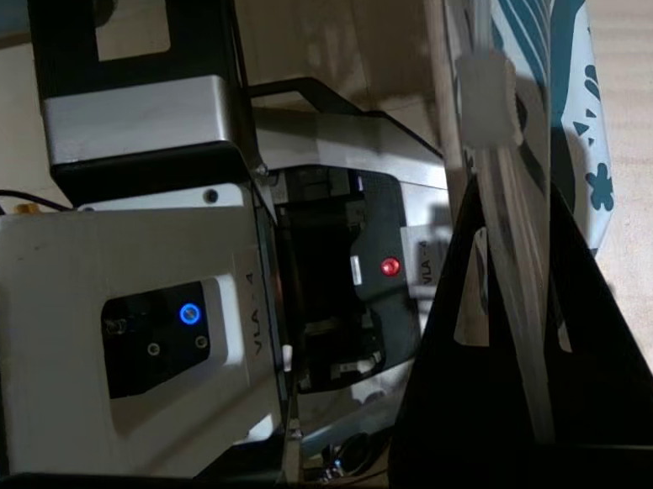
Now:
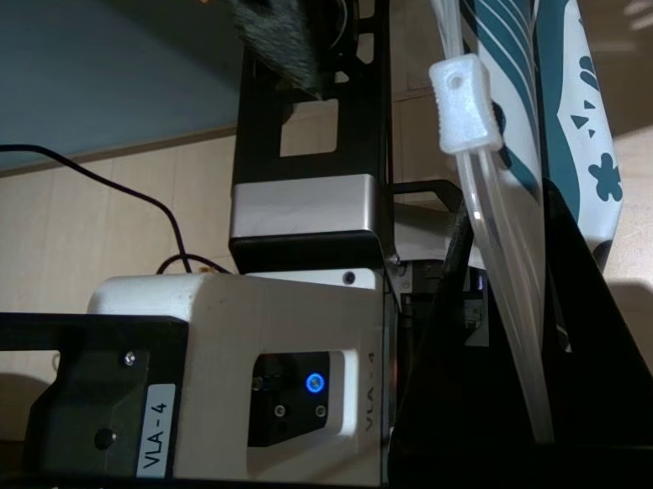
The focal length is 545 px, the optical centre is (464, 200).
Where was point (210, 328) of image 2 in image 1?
[26, 283]
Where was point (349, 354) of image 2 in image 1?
[224, 279]
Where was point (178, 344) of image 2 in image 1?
out of view
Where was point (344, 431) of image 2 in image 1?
[231, 359]
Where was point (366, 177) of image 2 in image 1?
[213, 79]
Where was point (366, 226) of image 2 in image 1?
[222, 136]
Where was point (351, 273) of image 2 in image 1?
[212, 191]
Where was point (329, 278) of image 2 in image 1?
[185, 200]
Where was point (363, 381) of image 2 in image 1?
[245, 304]
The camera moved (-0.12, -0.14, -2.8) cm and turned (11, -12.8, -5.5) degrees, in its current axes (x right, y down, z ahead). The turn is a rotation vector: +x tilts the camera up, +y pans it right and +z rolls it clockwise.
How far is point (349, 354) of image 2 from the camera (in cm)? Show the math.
Same point in image 1: (224, 279)
Lens distortion: small
Corrected for the turn = (224, 279) rotated by (-11, 12.8, 5.5) degrees = (341, 363)
Shift in y = 363 - 354 = 9 px, too small to triangulate
Estimated depth ~ 41.9 cm
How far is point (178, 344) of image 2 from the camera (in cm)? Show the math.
Same point in image 1: out of view, so can't triangulate
Estimated depth ~ 23.2 cm
